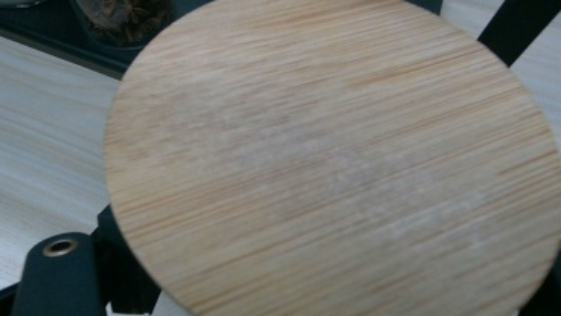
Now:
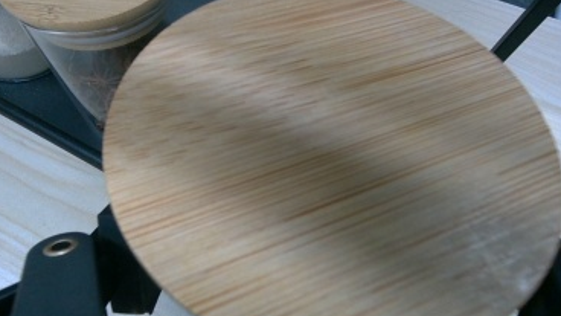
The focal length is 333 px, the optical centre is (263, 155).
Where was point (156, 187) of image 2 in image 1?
moved
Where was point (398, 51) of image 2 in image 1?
moved
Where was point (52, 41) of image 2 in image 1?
out of view
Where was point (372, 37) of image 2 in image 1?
moved
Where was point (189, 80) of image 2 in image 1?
moved
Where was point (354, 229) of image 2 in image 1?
moved
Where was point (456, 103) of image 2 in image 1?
moved
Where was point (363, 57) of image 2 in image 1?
moved
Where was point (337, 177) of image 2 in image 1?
moved
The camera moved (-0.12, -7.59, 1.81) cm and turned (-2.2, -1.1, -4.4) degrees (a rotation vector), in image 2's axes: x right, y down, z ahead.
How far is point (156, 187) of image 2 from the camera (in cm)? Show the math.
In image 1: it moved, so can't triangulate
Depth by eye ≈ 5.9 cm
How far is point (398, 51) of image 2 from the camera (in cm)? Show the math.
In image 1: it moved, so can't triangulate
Depth by eye ≈ 7.5 cm
